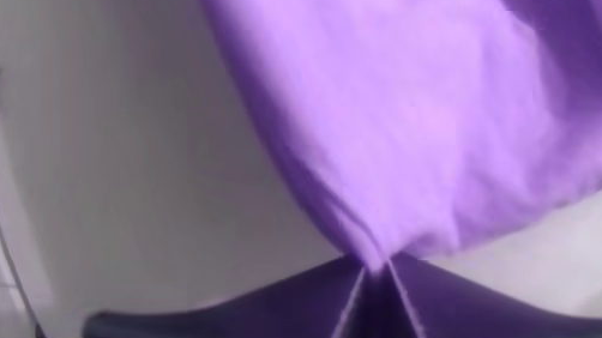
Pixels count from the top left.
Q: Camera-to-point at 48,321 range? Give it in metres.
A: 0.217 m
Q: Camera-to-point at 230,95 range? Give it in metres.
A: 0.191 m
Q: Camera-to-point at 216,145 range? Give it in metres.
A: 0.192 m
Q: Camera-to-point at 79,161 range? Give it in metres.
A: 0.211 m
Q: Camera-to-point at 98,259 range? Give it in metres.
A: 0.207 m
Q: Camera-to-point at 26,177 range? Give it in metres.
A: 0.222 m
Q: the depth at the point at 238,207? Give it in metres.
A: 0.189 m
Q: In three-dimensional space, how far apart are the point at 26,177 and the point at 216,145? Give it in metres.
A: 0.143 m
